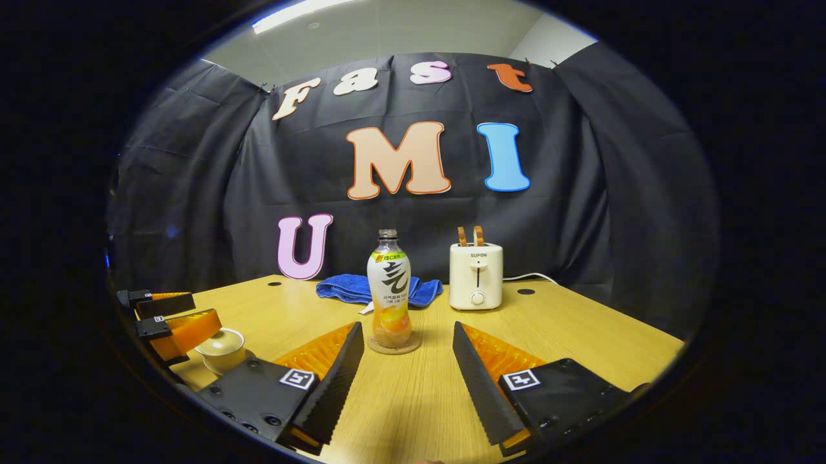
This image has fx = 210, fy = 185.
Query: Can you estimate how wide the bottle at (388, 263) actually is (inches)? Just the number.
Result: 2.2
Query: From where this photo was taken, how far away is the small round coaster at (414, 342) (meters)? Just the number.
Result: 0.321
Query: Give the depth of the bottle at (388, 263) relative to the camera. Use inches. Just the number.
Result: 10.7
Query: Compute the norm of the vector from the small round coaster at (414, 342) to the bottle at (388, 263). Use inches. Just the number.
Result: 7.1
